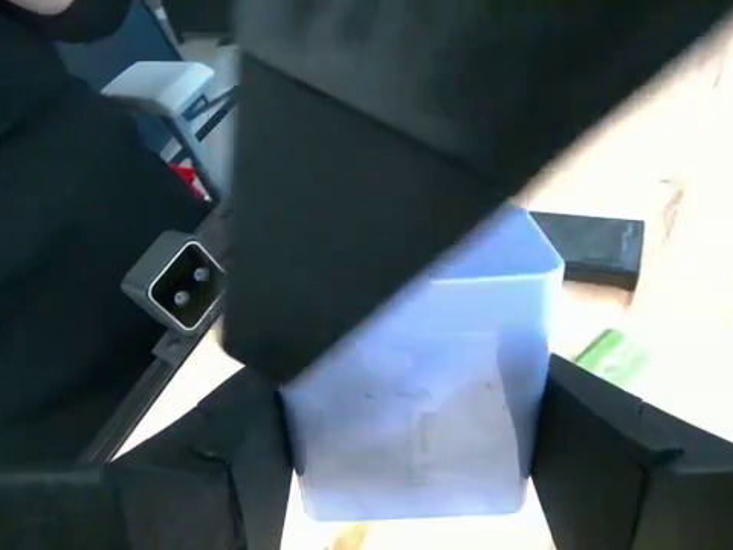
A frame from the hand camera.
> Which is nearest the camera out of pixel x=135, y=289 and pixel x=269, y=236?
Pixel x=269, y=236 is closer to the camera.
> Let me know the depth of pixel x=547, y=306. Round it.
I'd estimate 7 cm.
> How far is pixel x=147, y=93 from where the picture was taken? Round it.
The camera is 71 cm from pixel x=147, y=93.
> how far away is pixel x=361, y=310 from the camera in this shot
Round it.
That's 6 cm.
